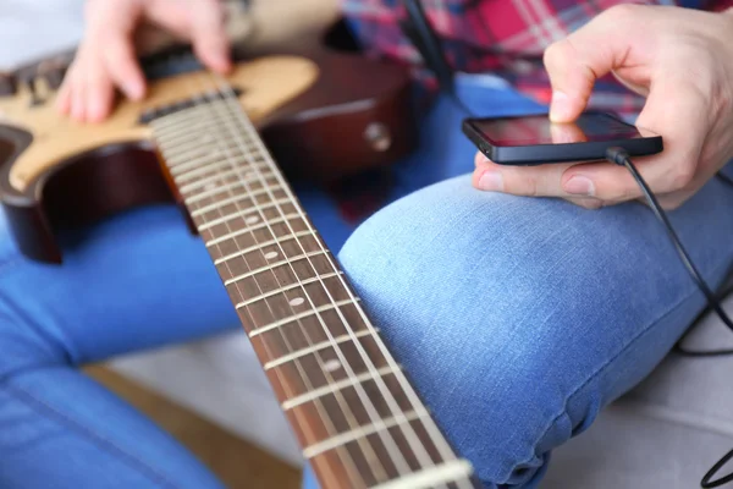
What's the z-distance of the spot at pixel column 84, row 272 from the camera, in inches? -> 28.4
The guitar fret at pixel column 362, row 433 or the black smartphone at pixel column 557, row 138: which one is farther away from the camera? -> black smartphone
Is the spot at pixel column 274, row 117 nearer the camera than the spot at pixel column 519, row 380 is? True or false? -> false
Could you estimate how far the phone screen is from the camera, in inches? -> 21.7
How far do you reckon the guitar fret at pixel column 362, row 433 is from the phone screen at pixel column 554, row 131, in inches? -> 8.0
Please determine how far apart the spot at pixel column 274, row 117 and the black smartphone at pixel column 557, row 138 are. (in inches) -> 9.5
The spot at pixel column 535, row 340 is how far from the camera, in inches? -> 20.4
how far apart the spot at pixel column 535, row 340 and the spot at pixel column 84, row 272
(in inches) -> 13.1
